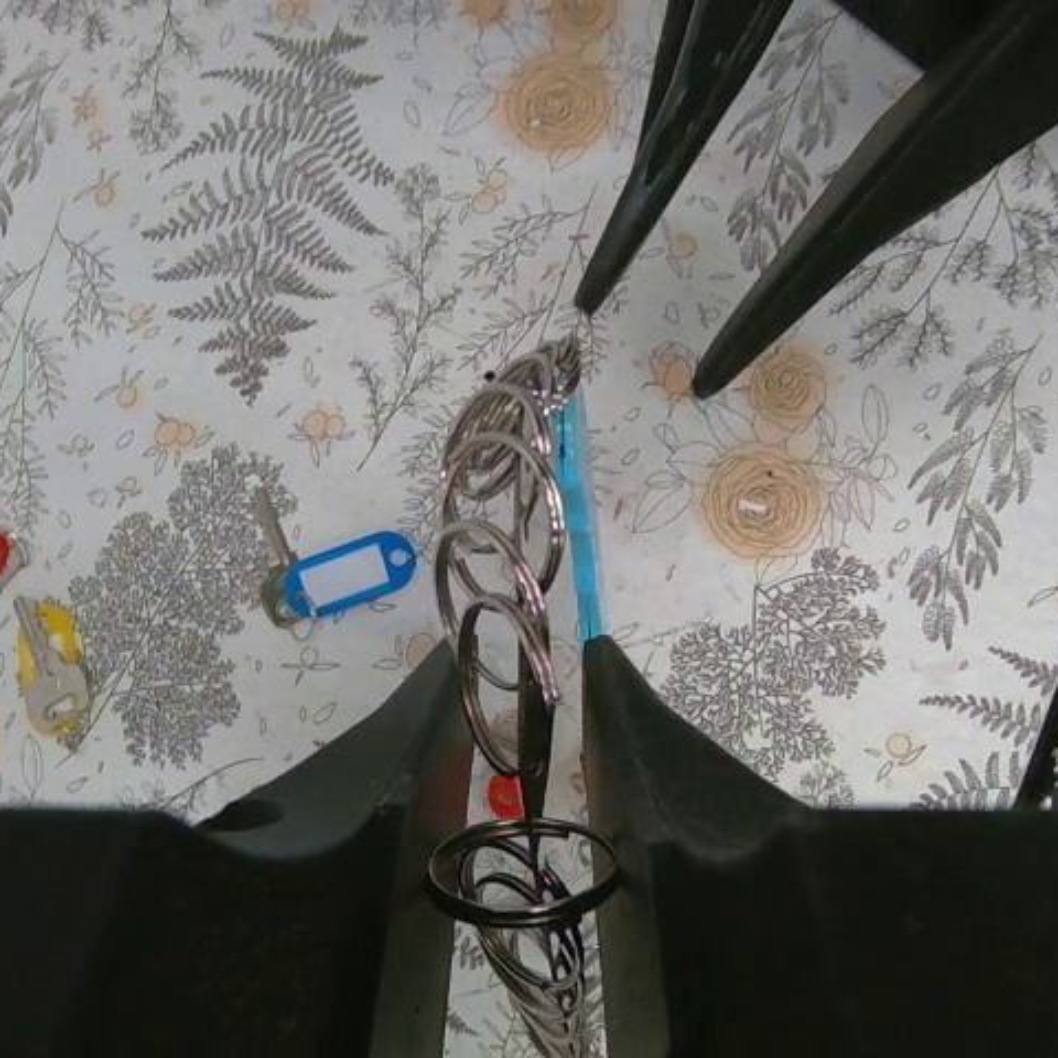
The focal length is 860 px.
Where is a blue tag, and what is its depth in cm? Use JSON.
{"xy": [329, 583], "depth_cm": 30.6}
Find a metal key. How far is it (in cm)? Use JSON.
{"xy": [60, 695], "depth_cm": 31.3}
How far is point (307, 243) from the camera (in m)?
0.331
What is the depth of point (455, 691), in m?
0.117
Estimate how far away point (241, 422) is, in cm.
32.4
